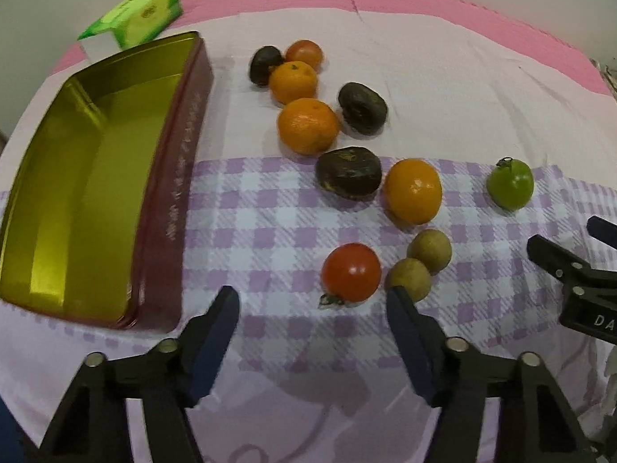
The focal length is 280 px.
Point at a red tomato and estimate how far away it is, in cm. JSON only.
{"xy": [351, 271], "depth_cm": 13.2}
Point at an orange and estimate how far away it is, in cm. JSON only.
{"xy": [307, 124], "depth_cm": 16.6}
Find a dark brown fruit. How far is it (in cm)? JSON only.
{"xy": [267, 58], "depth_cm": 19.4}
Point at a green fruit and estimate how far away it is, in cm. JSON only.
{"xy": [510, 183], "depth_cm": 15.5}
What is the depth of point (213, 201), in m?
0.17
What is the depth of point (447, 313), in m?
0.15
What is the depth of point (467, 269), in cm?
15.7
